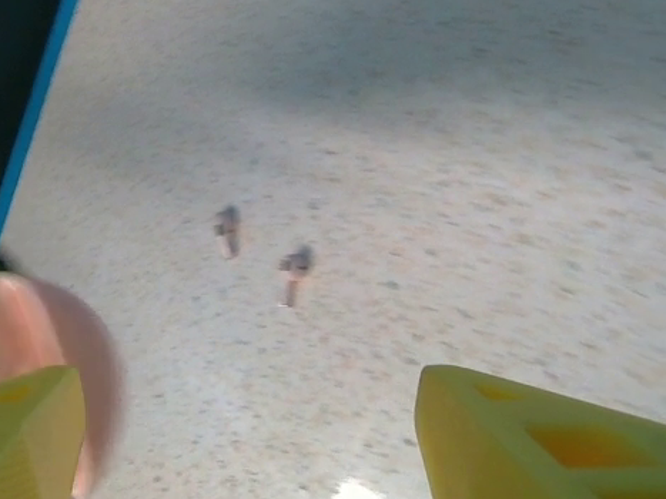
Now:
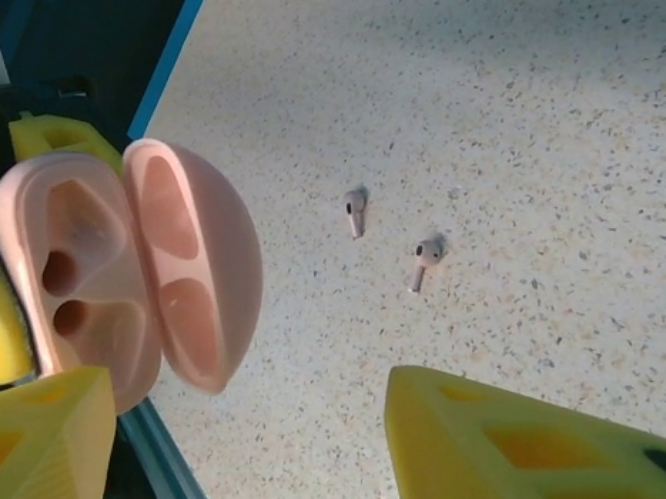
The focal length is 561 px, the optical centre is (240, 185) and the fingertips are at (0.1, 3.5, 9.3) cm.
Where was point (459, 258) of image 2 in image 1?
[325, 268]
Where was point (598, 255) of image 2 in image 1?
[443, 251]
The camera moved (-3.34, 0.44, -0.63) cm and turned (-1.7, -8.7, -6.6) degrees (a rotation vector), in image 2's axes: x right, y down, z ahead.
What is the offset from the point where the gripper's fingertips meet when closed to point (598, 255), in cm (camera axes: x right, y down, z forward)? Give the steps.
Match in image 1: (443, 251)
Lens distortion: small
With the camera's turn undone = (443, 251) rotated by (1.7, 8.7, 6.6) degrees = (536, 268)
Parallax in x = 536 - 598 = -62 px
Pixels from centre = 536 - 240 = 296 px
Depth = (focal length * move right - pixels from centre * move ahead) / parallax = (561 * (-3.34) - 296 * (-0.63)) / (-62) = (-1873.74 - (-186.48)) / (-62) = -1687.26 / (-62) = 27.2 cm
Right of the camera: about 17.6 cm
Down from the camera: about 3.5 cm
Offset = (right, down, depth) - fingertips = (17.6, 3.5, 27.2) - (0.1, 3.5, 9.3) = (17.5, 0.0, 17.9) cm
Is that point where the fingertips would close? no
